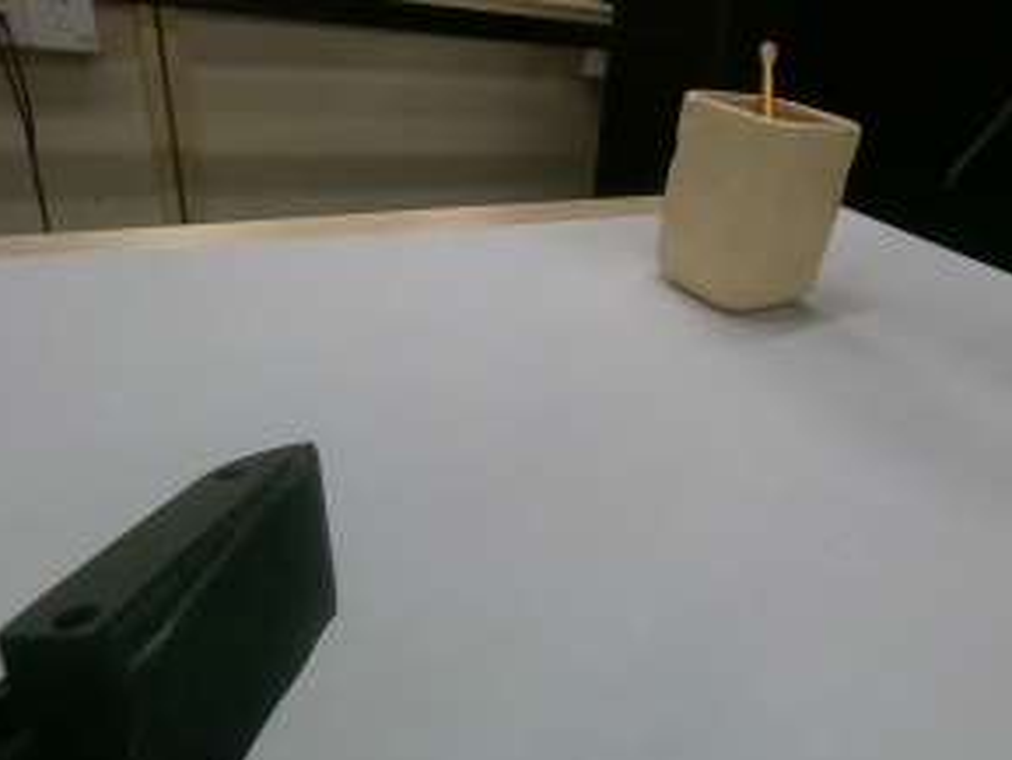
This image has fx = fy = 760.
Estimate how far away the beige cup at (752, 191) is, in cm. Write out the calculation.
Real size ~ 10.6 cm
Edges: (723, 310), (771, 116)
Apparent size = sqrt((771 - 723)**2 + (310 - 116)**2) = 200 px
Distance from the camera = focal length * real size / apparent size = 760 * 10.6 / 200 = 40.3 cm
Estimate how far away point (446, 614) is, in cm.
21.5
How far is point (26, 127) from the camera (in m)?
1.139
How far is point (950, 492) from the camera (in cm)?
31.6
